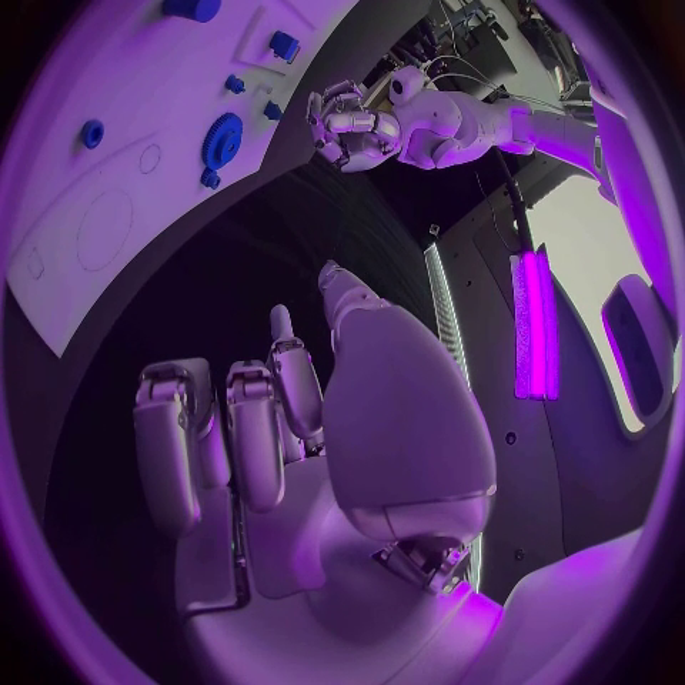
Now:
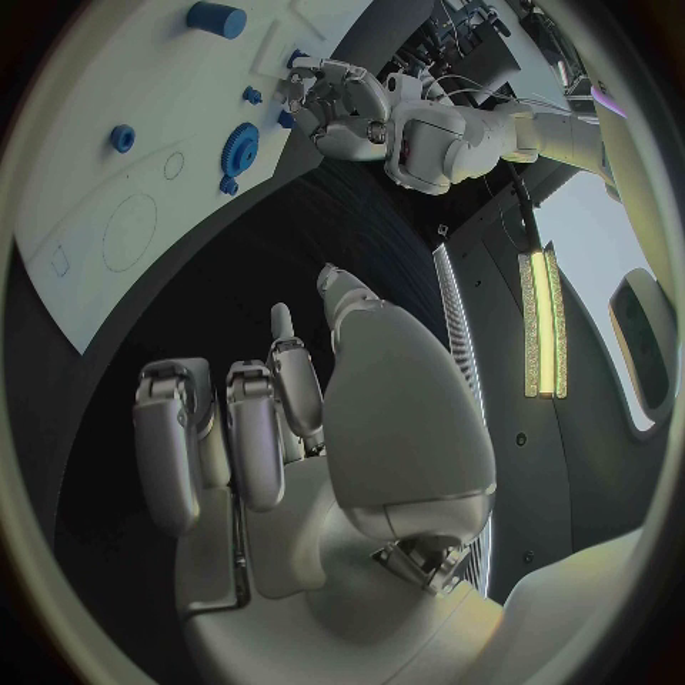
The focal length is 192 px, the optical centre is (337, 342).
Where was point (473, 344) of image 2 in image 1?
[463, 343]
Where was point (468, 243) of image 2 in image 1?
[460, 243]
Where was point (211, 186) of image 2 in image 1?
[192, 179]
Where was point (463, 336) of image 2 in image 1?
[453, 334]
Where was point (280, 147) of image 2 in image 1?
[267, 140]
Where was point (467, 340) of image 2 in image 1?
[457, 338]
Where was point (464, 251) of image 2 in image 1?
[455, 251]
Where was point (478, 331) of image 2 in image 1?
[469, 331]
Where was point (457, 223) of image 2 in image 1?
[449, 223]
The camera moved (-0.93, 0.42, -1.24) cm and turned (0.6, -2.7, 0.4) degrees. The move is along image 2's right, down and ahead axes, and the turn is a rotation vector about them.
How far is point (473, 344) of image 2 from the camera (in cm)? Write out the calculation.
Match in image 1: (463, 343)
Lens distortion: too large to triangulate
Estimated depth ≈ 148.8 cm
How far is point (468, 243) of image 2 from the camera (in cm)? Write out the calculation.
Match in image 1: (460, 243)
Lens distortion: too large to triangulate
Estimated depth ≈ 206.6 cm
